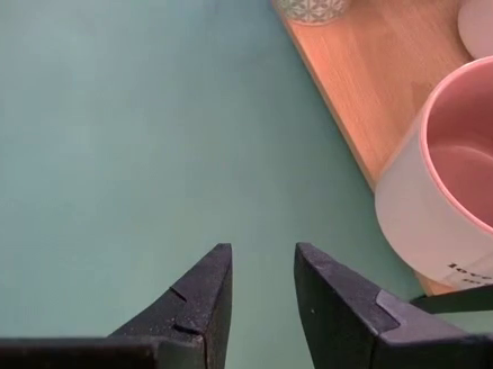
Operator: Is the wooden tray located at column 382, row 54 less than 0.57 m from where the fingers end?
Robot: yes
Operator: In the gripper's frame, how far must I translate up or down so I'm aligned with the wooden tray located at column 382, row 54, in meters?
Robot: 0.064 m up
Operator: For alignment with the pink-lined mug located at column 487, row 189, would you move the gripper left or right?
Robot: right
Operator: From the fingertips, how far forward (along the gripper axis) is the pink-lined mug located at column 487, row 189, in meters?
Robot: approximately 0.118 m
